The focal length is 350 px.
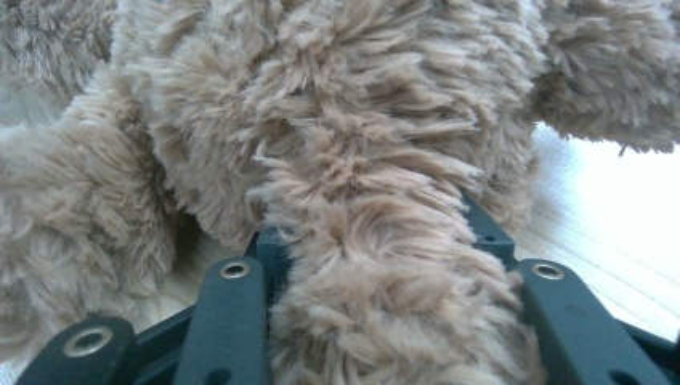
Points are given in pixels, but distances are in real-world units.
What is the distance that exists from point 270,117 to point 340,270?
0.123 feet

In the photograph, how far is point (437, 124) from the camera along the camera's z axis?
0.259 feet

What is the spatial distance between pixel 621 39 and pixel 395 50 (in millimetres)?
65

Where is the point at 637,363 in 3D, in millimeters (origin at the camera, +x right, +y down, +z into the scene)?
(43, 25, 50)

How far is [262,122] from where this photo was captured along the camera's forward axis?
0.265 ft

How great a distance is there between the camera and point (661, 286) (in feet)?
0.424

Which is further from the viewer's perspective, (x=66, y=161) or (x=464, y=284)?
(x=66, y=161)

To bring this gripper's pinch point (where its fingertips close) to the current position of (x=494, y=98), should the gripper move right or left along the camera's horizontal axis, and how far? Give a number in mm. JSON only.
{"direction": "right", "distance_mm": 29}

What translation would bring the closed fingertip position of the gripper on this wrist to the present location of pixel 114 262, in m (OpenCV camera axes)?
(-0.082, 0.016, 0.000)

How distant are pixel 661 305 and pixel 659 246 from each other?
2.9 cm

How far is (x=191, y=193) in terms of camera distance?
101 millimetres

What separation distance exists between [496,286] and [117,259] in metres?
0.113

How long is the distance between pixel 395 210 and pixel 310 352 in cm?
3.2

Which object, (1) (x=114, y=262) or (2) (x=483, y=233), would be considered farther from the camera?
(1) (x=114, y=262)

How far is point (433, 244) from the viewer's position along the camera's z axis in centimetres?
7.0

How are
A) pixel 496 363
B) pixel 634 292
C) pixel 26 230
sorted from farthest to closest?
1. pixel 634 292
2. pixel 26 230
3. pixel 496 363

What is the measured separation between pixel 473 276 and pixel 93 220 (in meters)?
0.105

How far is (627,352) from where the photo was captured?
5.2 cm

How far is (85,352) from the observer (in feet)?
0.181

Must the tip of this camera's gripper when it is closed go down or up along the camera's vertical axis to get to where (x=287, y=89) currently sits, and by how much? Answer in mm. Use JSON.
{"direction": "up", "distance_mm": 30}

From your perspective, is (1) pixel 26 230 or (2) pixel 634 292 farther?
(2) pixel 634 292

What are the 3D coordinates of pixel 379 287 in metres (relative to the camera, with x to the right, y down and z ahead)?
(0.008, 0.018, 0.066)

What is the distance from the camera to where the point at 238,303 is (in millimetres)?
64

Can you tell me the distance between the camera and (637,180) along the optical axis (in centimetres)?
16.4

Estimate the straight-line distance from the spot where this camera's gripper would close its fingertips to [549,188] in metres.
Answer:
0.103

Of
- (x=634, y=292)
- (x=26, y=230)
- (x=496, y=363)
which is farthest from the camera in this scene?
(x=634, y=292)

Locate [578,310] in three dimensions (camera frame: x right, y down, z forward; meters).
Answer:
(0.042, 0.021, 0.061)
